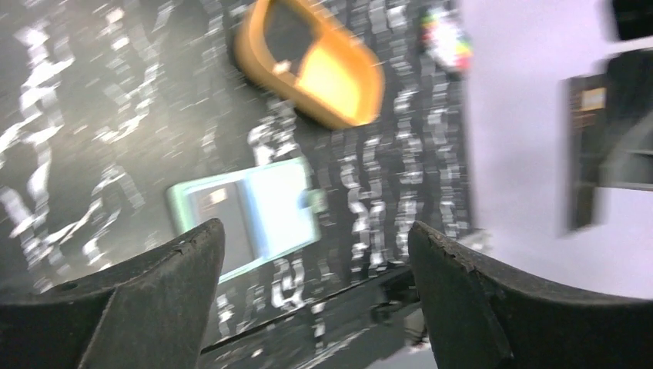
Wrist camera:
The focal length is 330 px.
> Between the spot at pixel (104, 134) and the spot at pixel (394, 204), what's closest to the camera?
spot at pixel (104, 134)
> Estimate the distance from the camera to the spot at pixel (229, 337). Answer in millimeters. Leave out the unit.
336
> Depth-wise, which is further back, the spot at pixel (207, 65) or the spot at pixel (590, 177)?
spot at pixel (207, 65)
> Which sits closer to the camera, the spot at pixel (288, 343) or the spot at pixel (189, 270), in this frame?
spot at pixel (189, 270)
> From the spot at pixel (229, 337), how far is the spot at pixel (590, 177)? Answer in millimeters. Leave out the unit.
329
